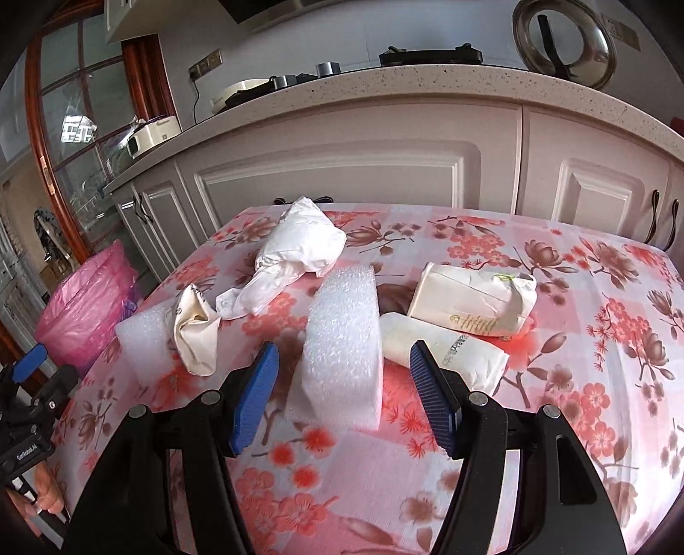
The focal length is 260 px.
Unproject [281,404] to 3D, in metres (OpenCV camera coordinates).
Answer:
(-0.045, 0.088, 0.171)

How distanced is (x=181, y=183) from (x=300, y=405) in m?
0.68

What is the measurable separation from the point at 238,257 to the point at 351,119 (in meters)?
0.26

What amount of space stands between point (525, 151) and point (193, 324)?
1.406 ft

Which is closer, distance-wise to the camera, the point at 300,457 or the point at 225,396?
the point at 225,396

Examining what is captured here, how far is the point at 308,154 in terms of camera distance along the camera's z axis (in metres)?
0.41

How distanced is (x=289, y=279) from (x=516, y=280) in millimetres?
200

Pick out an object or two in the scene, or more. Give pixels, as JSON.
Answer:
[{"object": "floral tabletop", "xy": [577, 341]}]

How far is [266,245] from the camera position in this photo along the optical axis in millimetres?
245

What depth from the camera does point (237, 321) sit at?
24.6cm

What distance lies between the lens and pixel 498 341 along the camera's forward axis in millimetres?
175

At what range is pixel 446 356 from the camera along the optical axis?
145 millimetres

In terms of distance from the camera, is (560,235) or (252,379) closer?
(252,379)

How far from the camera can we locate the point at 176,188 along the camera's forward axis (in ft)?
1.99

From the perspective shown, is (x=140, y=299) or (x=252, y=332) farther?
(x=140, y=299)

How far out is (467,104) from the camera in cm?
25.4

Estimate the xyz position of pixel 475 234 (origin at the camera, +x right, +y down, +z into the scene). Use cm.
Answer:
(15.7, -5.8, 28.7)

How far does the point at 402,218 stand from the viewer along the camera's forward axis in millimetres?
342
